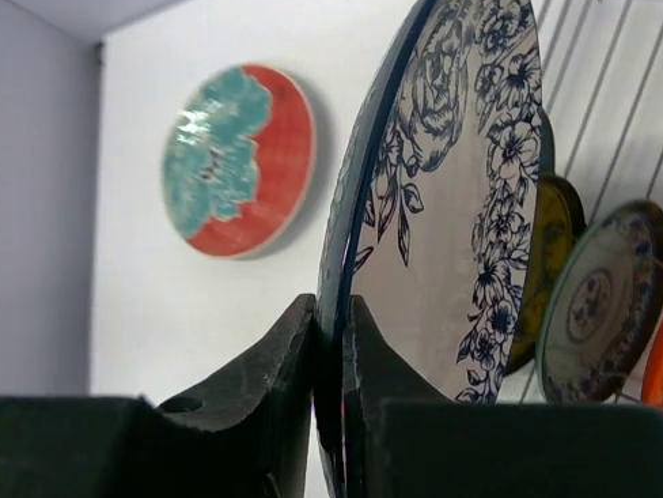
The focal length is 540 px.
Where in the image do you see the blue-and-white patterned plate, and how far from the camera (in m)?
[447,189], 0.196 m

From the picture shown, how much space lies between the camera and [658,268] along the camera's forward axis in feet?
1.215

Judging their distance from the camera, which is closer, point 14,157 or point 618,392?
point 618,392

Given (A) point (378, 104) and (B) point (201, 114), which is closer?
(A) point (378, 104)

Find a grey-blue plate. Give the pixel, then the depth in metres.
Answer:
[603, 297], 0.339 metres

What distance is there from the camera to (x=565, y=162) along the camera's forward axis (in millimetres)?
427

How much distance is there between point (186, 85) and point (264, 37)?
124mm

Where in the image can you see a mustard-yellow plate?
(553, 257)

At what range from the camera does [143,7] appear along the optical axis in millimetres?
712

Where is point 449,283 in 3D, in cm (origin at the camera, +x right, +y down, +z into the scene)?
(4.6, 1.3, 20.6)

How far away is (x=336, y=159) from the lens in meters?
0.544

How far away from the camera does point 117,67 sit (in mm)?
746

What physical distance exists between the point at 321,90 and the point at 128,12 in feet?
1.143

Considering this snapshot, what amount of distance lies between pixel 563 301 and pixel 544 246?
0.056m

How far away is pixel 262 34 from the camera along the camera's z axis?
61.4 centimetres

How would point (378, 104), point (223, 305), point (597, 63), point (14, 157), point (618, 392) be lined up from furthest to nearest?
1. point (14, 157)
2. point (223, 305)
3. point (597, 63)
4. point (618, 392)
5. point (378, 104)

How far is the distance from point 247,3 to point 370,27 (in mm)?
179

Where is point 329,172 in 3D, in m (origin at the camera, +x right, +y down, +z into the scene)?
(-0.002, -0.079, 0.547)

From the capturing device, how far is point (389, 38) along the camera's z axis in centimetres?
52.8

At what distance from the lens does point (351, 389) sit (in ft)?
0.280
